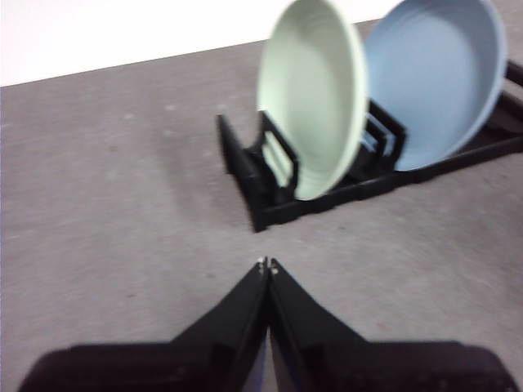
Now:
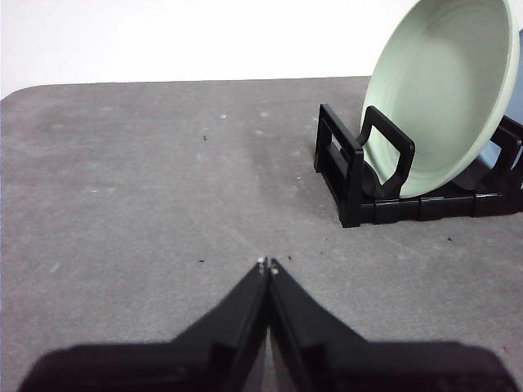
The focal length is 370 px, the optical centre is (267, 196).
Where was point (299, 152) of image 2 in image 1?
[209, 152]
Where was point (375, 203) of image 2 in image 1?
[275, 208]
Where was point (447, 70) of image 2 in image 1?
[321, 79]
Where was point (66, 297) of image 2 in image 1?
[16, 361]
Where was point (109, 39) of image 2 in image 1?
out of view
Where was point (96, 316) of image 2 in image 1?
hidden
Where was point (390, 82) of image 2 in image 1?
[277, 83]
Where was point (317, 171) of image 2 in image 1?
[228, 172]
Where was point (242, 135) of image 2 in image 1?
[151, 138]
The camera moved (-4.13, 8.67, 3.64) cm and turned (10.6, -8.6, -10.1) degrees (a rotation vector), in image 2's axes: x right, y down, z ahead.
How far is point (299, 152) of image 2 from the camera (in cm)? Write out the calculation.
Same point in image 1: (209, 152)
Lens distortion: small
Without the rotation = (209, 152) rotated by (-10.6, 8.6, 10.1) degrees = (268, 216)
Parallax in y = 216 − 152 = 64 px
Pixels from centre = 216 − 196 = 20 px
Depth = (focal length × move down − pixels from centre × move ahead) / parallax = (370 × 8.67 − 20 × 3.64) / 64 = (3207.9 − 72.8) / 64 = 3135.1 / 64 = 49.0 cm
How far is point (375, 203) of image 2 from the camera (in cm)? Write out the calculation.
Same point in image 1: (275, 208)
Lens distortion: small
Without the rotation = (275, 208) rotated by (-10.6, 8.6, 10.1) degrees = (323, 284)
Parallax in y = 284 − 203 = 81 px
Pixels from centre = 284 − 196 = 88 px
Depth = (focal length × move down − pixels from centre × move ahead) / parallax = (370 × 8.67 − 88 × 3.64) / 81 = (3207.9 − 320.32) / 81 = 2887.58 / 81 = 35.6 cm
